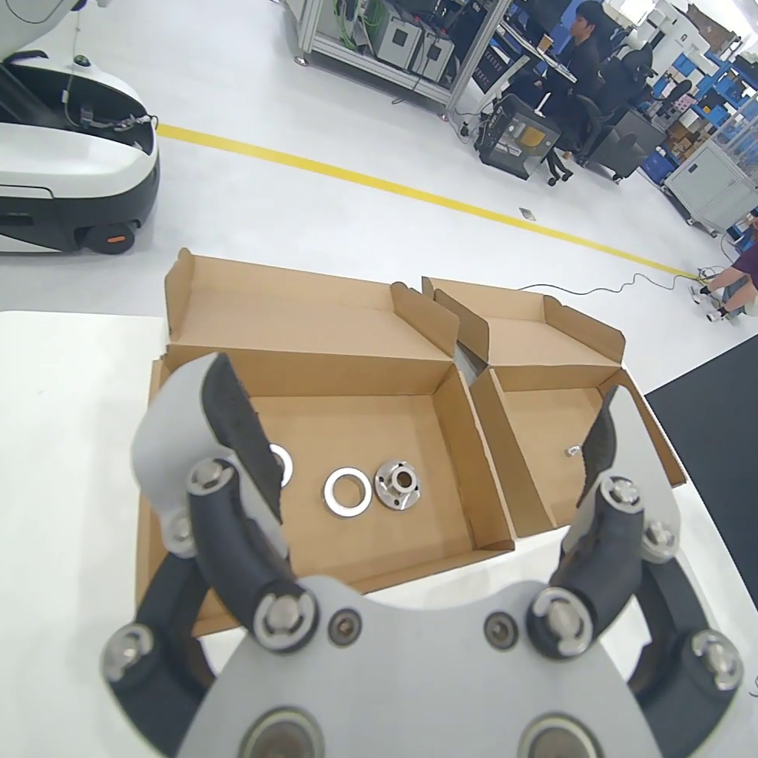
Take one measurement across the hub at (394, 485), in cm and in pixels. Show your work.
Real size ~ 5.2 cm
Opposite edges: (372, 485), (420, 485)
Size in pixels = 420 - 372 = 48 px
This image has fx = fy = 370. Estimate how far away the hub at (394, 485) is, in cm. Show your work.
Depth = focal length * real size / size in pixels = 370 * 5.2 / 48 = 40.1 cm
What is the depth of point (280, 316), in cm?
47.2
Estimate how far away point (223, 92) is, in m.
1.80
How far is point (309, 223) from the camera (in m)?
1.62
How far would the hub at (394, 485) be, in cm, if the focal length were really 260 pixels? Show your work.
Depth = focal length * real size / size in pixels = 260 * 5.2 / 48 = 28.2 cm
